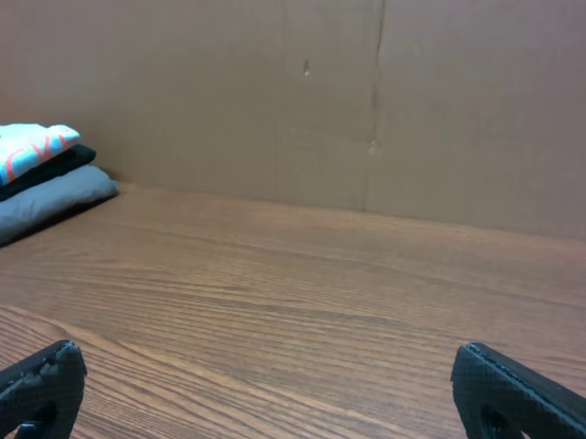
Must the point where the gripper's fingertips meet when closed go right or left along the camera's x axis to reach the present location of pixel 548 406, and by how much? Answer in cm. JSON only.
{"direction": "right", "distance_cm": 4.8}

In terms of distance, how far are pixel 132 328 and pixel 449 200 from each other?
461 mm

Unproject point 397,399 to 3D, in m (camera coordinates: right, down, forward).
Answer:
(0.081, 0.141, 0.315)

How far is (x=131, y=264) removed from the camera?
1.622ft

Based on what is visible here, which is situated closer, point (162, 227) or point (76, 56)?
point (162, 227)

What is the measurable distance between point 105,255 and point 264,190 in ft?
0.913

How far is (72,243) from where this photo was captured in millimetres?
541

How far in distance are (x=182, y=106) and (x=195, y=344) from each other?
436 millimetres

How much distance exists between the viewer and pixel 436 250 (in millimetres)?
529

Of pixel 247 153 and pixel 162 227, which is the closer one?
pixel 162 227

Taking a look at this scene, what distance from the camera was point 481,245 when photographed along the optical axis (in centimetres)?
54.3

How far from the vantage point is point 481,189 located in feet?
1.879

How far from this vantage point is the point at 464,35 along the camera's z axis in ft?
1.644

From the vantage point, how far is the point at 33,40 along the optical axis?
27.03 inches

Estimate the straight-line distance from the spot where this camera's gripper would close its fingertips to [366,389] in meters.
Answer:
0.259

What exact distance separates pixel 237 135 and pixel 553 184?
459mm

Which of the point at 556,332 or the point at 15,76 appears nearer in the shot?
the point at 556,332

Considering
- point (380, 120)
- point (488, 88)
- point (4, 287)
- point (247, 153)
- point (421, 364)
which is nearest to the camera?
point (421, 364)

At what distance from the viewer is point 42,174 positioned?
599 mm

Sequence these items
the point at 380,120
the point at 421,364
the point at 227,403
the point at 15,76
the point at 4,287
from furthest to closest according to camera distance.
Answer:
the point at 15,76, the point at 380,120, the point at 4,287, the point at 421,364, the point at 227,403

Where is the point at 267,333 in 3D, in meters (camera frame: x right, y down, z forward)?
(-0.025, 0.110, 0.381)

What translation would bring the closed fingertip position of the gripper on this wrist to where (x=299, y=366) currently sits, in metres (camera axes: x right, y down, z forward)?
(0.012, 0.092, 0.248)

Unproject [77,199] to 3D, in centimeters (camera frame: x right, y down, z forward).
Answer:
(-35.0, -3.3, 61.9)

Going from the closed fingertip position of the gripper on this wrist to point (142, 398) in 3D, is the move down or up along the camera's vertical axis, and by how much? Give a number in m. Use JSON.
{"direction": "down", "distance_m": 0.109}

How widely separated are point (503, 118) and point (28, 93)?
836mm

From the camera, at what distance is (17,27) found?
0.685 m

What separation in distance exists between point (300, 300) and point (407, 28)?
37.1 cm
